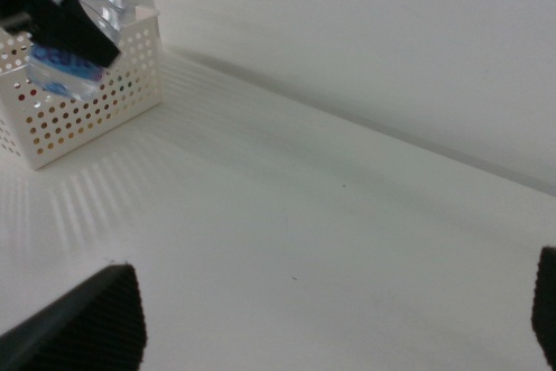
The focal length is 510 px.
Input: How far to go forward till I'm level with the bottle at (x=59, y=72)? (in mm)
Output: 353mm.
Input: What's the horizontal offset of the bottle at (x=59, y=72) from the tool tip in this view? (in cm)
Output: Left: 23.9cm.
